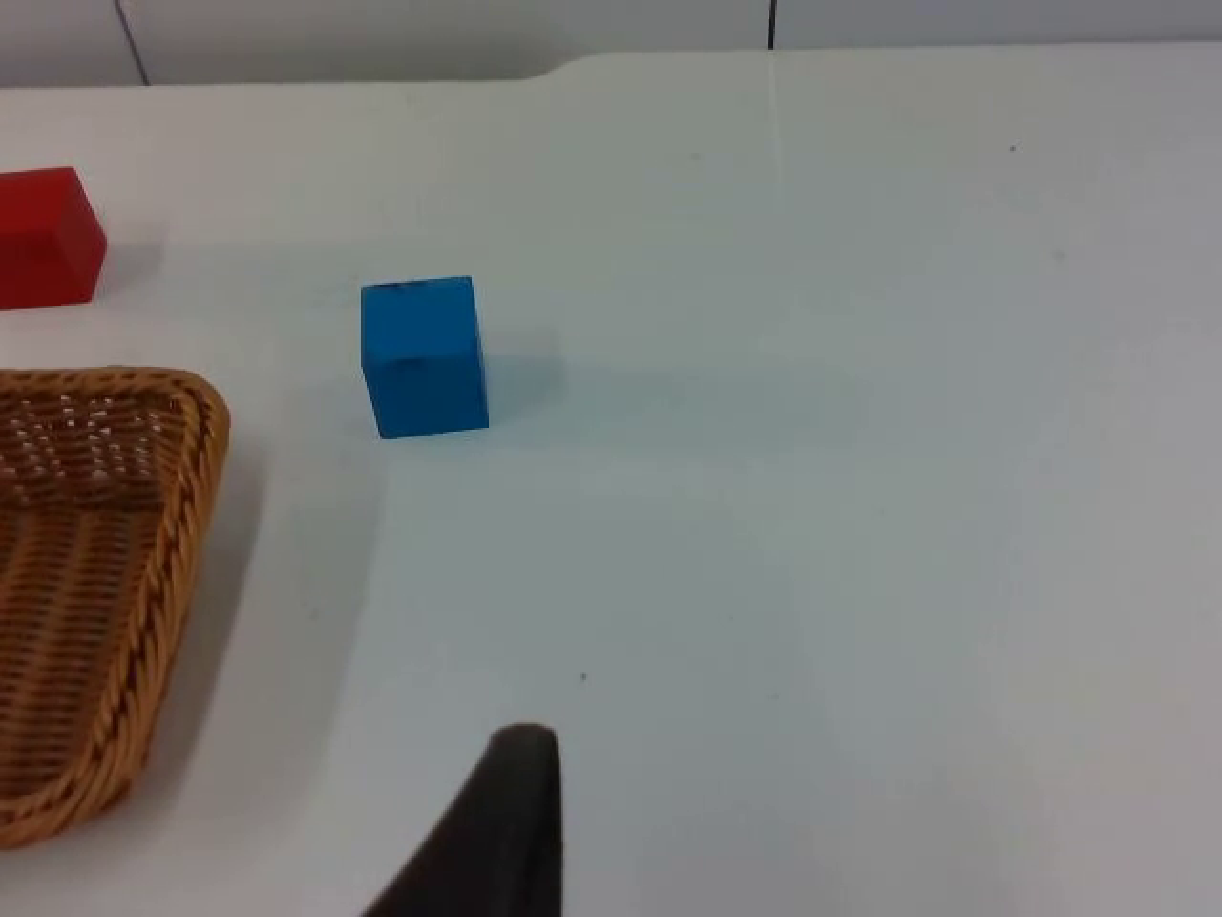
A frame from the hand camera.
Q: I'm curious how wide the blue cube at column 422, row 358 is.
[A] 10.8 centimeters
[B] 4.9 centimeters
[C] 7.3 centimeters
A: B
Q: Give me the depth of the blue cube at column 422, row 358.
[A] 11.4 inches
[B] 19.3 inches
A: B
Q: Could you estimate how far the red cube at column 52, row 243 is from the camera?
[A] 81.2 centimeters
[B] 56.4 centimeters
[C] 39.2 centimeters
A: B
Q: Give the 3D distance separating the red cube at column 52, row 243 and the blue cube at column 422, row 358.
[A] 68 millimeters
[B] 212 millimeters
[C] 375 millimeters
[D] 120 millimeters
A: B
